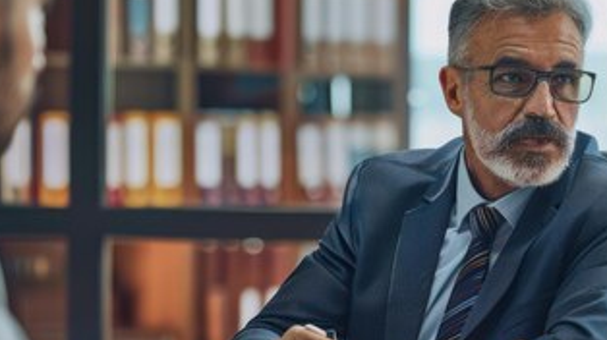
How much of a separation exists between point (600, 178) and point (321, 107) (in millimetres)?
3056

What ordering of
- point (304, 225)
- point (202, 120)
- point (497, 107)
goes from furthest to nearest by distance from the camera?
point (202, 120) > point (304, 225) > point (497, 107)

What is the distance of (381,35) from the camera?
5625 millimetres

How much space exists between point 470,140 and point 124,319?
329cm

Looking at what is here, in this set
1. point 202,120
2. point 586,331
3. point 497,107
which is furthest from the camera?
point 202,120

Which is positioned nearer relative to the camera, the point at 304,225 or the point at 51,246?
the point at 304,225

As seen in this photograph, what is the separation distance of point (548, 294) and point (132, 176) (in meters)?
2.86

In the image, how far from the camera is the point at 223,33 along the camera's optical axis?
554 centimetres

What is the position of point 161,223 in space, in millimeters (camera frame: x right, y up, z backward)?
(-426, -160, -4663)

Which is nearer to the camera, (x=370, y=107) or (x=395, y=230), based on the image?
(x=395, y=230)

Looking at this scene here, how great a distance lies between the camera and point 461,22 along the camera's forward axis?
116 inches

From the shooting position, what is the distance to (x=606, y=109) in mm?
4321

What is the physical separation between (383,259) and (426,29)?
2.38 m

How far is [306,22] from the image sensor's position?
5.59 m

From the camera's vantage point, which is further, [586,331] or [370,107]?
[370,107]

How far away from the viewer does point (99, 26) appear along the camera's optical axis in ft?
15.7

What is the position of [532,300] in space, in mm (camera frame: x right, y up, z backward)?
(387, -220, -2597)

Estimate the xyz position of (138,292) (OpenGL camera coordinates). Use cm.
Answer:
(-64, -47, -597)

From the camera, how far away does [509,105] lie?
284 centimetres

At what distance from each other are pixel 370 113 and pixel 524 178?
2998 millimetres

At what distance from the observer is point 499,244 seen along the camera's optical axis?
2.71 meters

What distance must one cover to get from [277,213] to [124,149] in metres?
0.94

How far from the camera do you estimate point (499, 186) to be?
2.83m
